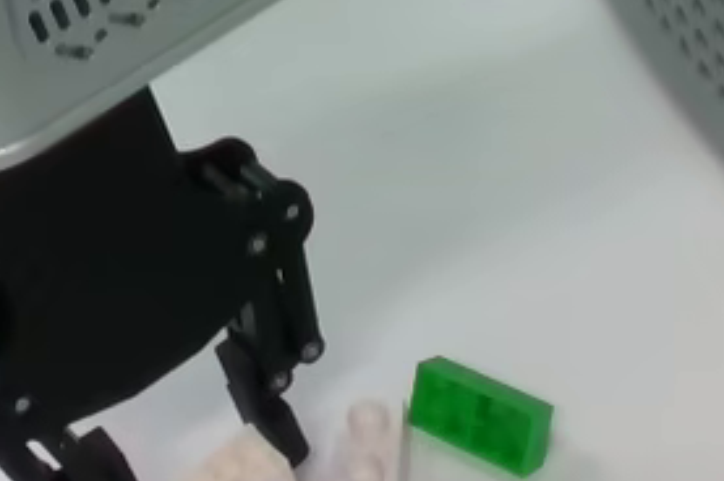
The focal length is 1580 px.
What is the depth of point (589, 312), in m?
0.390
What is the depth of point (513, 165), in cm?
43.4
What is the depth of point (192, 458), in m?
0.390
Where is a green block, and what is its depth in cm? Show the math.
Location: (461, 406)
Endpoints: (414, 387), (546, 445)
Size in pixels = √((546 - 414)² + (445 - 387)²) = 144 px
Physical size ≈ 3.3 cm
Distance = focal length × physical size / size in pixels = 1580 × 3.3 / 144 = 36.2 cm
